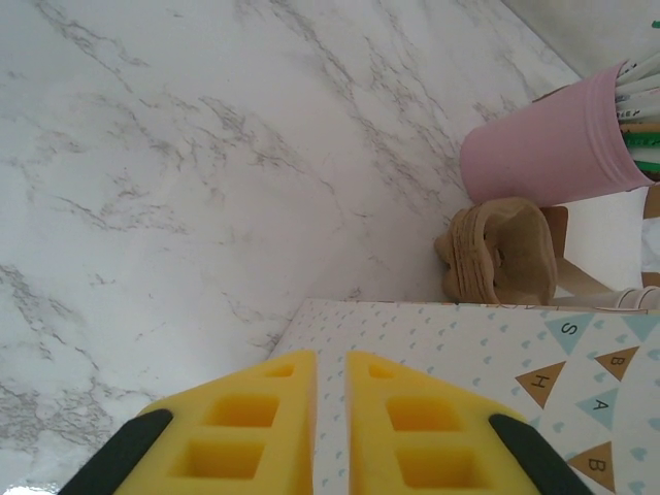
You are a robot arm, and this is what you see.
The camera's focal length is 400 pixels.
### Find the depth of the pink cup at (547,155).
35.7 centimeters

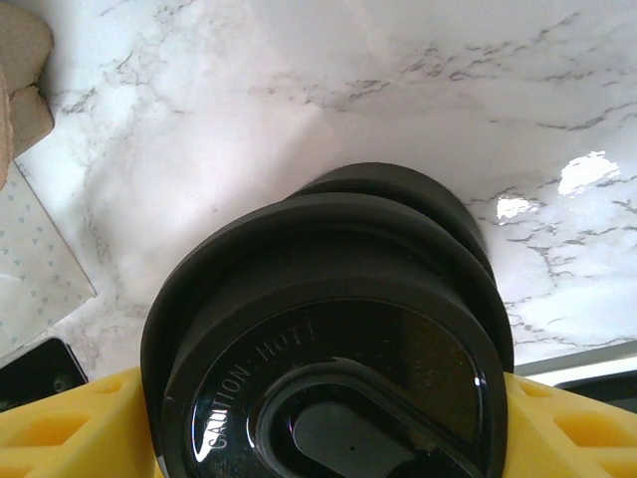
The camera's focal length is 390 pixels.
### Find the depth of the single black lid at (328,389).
7.7 centimeters

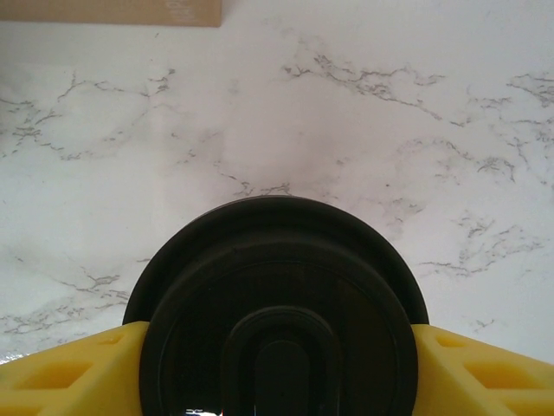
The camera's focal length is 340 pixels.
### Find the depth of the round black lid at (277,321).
8.1 centimeters

